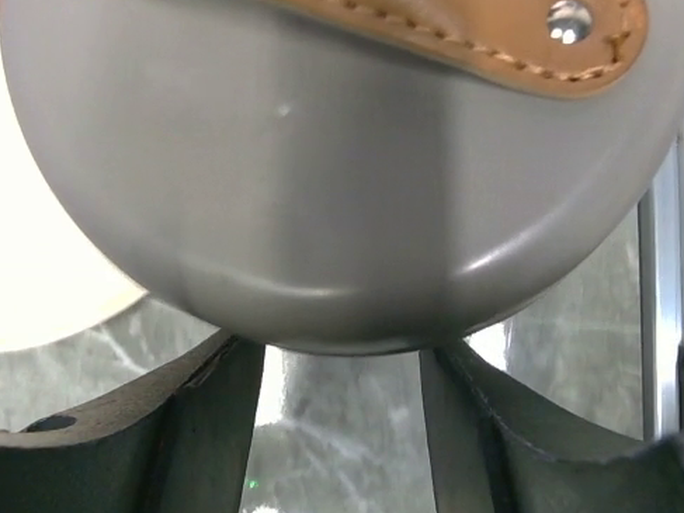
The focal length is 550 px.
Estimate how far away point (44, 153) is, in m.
0.08
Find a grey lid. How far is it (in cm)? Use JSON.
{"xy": [323, 190], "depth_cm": 7.1}
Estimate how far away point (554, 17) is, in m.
0.07
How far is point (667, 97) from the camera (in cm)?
7.2
